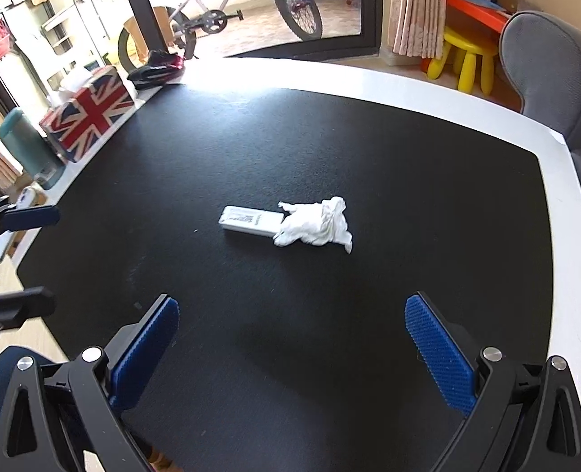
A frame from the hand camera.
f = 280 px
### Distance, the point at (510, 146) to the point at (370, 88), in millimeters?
~214 millimeters

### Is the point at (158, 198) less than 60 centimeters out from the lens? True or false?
true

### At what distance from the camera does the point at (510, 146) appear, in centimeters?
~25.9 centimeters

